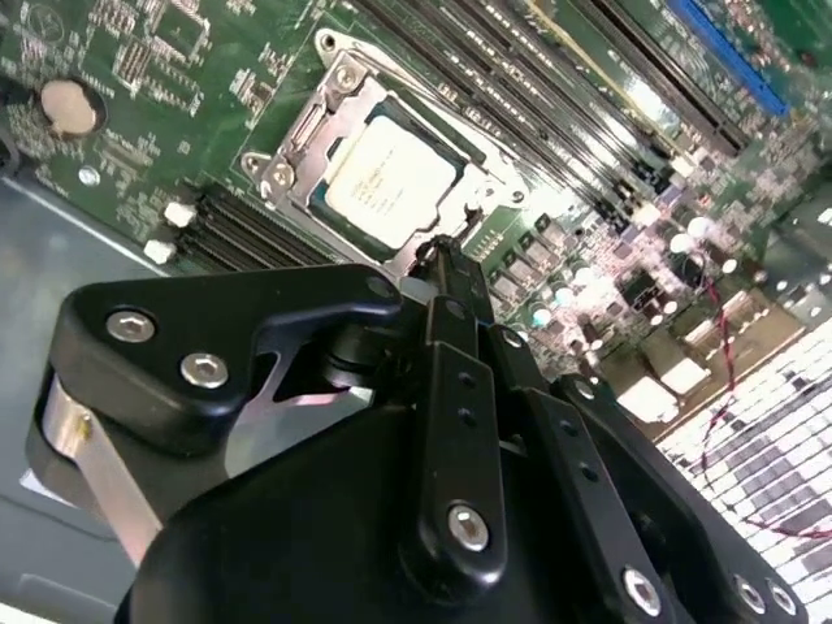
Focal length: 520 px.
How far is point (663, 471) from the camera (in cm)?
10.1
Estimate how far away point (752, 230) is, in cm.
22.2
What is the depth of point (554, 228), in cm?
21.7
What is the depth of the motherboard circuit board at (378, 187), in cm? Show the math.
Physical span: about 32.2 cm
Edge pixels: (48, 187), (811, 187)
Span in pixels = 811 - 48 = 763 px
Depth = focal length * physical span / span in pixels = 520 * 32.2 / 763 = 21.9 cm
